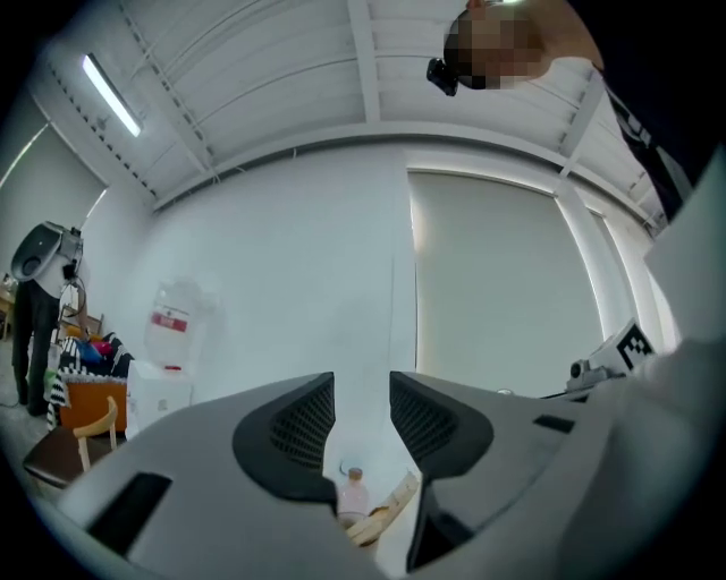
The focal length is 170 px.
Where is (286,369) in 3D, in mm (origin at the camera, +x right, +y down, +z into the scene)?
(-310, 325, 628)

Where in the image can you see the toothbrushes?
[388, 506]

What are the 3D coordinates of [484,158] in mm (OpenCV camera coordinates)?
(1076, -1168, 1091)

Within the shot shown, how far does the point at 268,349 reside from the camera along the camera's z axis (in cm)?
67.1

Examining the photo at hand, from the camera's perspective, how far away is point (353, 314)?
2.265 feet

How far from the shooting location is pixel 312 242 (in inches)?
34.50

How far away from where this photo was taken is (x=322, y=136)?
3.918ft

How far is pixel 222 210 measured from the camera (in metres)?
1.218

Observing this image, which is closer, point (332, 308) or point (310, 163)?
point (332, 308)

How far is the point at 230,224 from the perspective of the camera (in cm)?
108.9

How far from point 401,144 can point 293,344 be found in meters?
1.775

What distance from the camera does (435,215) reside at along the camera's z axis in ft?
3.652

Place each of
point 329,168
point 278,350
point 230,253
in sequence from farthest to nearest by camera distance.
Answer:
point 329,168, point 230,253, point 278,350

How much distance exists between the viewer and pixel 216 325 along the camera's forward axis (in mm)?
751

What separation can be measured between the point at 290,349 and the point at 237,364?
29.8cm

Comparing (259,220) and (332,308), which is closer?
(332,308)

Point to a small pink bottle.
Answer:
(354, 495)

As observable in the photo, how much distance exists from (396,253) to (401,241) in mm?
73

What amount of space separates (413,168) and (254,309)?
5.323ft
